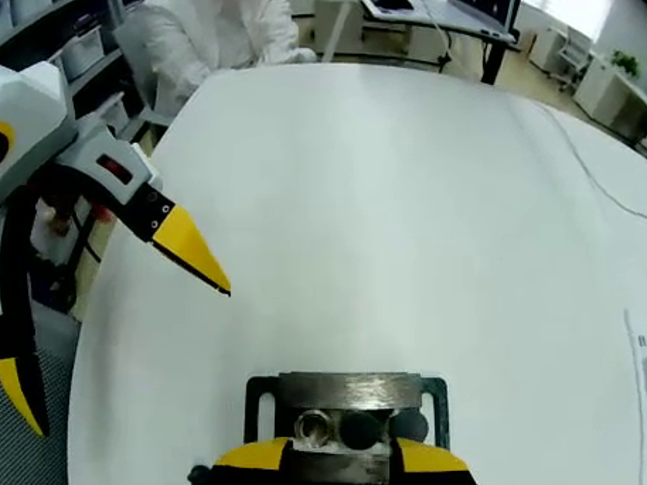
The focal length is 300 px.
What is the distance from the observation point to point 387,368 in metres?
0.191

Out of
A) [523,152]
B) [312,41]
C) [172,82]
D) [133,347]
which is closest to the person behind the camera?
[133,347]

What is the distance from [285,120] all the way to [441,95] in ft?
0.817

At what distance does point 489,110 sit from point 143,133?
2008 millimetres

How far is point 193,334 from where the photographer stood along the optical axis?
0.680 ft

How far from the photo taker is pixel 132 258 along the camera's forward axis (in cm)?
25.1

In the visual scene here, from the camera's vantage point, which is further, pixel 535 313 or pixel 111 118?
pixel 111 118

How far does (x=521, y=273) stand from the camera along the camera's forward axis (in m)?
0.233

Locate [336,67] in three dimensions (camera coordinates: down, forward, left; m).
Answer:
(-0.312, 0.462, -0.018)

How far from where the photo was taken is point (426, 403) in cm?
17.3

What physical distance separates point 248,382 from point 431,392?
0.411ft

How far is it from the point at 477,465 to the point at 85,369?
0.332 metres

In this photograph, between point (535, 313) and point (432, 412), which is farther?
point (535, 313)

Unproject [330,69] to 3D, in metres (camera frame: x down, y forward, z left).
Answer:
(-0.300, 0.455, -0.009)

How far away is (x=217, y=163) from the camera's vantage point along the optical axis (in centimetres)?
31.6

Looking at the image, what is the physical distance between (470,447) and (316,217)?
0.225 metres

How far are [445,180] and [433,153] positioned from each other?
45 mm

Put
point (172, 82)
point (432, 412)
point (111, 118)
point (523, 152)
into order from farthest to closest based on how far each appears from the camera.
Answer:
point (111, 118)
point (172, 82)
point (523, 152)
point (432, 412)

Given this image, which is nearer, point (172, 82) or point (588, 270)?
point (588, 270)

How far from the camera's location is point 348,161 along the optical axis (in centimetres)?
30.9

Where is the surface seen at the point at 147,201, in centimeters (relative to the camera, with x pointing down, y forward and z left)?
(-2.3, 12.6, 8.4)

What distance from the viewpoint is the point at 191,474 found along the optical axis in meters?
0.142

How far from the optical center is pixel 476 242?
0.251 metres
